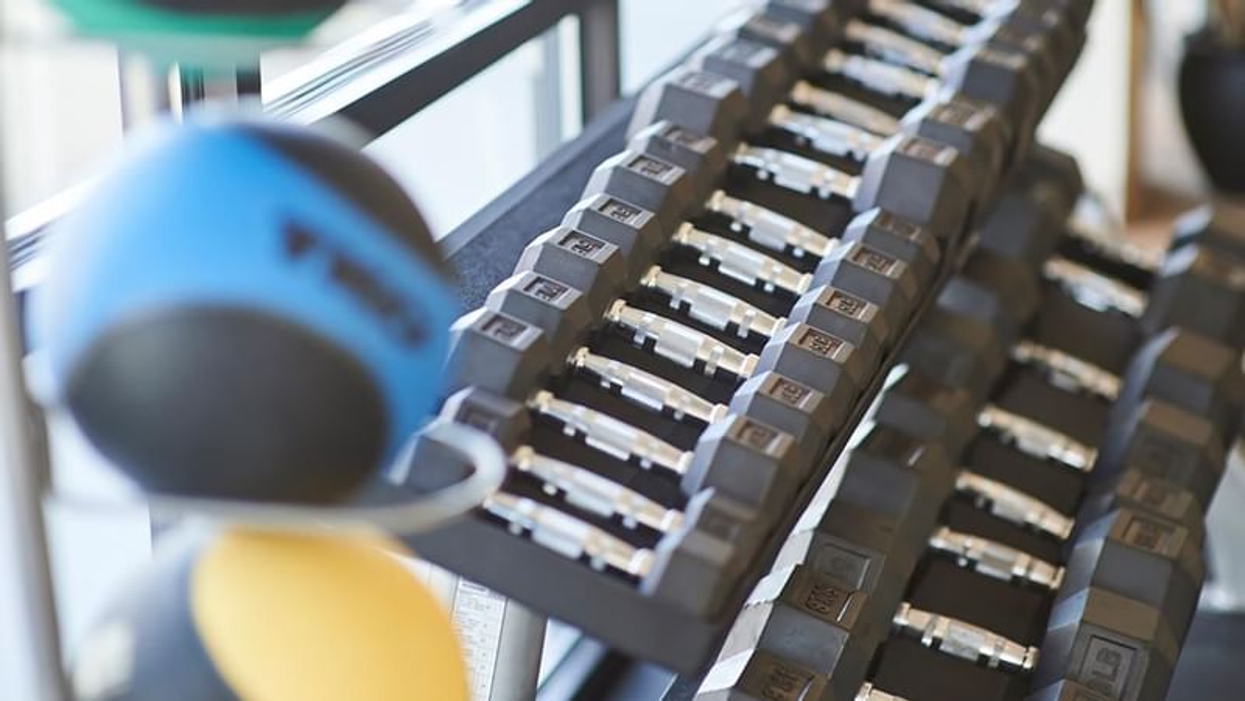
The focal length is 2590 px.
### How long is the chrome dumbbell handle seen at (595, 493) from one end to the other, in meters? Answer in a sentence.
The real-world length of the chrome dumbbell handle seen at (595, 493) comes to approximately 0.11 meters.

### Tell me the distance from the viewpoint to the hexagonal dumbbell end seen at (1139, 564). (Unit: meters) Answer in a sentence.
The camera sees the hexagonal dumbbell end seen at (1139, 564) at a depth of 1.89 meters.

### please estimate depth for the chrome dumbbell handle seen at (595, 493)
(Unit: meters) Answer in a sentence.
The range from the camera to the chrome dumbbell handle seen at (595, 493) is 1.60 meters.

